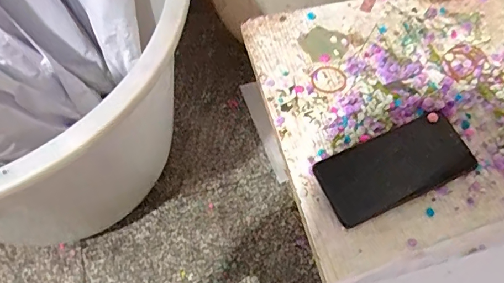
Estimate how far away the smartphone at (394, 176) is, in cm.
45.4
